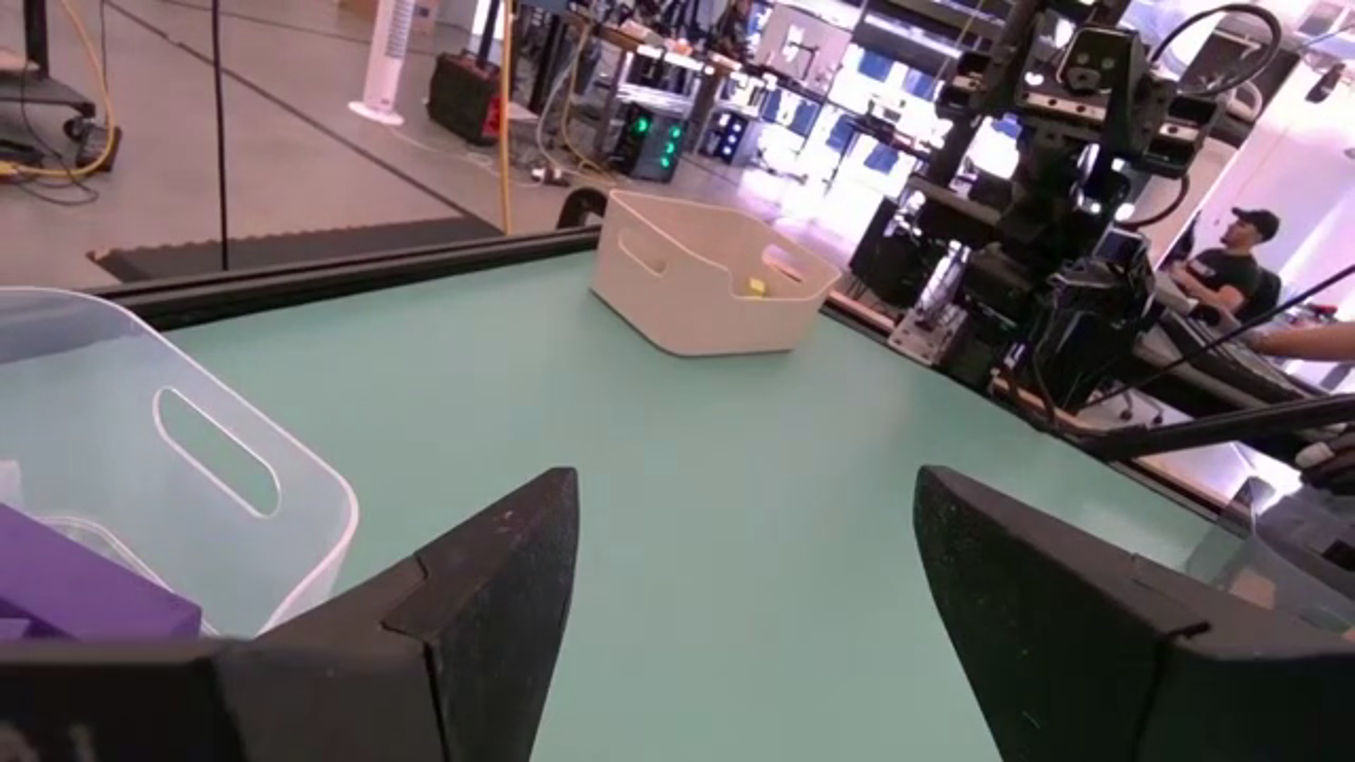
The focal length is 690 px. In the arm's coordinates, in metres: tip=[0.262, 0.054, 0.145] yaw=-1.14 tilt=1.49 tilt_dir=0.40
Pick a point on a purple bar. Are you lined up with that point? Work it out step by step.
Purple bar: at (81, 600)
Where the gripper would land if lowered straight down: below the picture
Gap right in the picture ≈ -0.140 m
Gap up in the picture ≈ 0.054 m
Picture right, in the arm's axes = (cos(yaw), sin(yaw)) = (cos(-1.14), sin(-1.14)) = (0.418, -0.909)
Picture up, in the arm's axes = (-sin(yaw), cos(yaw)) = (0.909, 0.418)
Move = gap right × picture right + gap up × picture up = -0.140 × (0.418, -0.909) + 0.054 × (0.909, 0.418) = (-0.009, 0.150) m
Goal = tip + move = (0.262, 0.054) + (-0.009, 0.150) = (0.253, 0.204) m
Distance to move = √((-0.009)² + 0.150²) = 0.150 m
Lined up (within 0.02 m)? 0.150 ≥ 0.02, so no
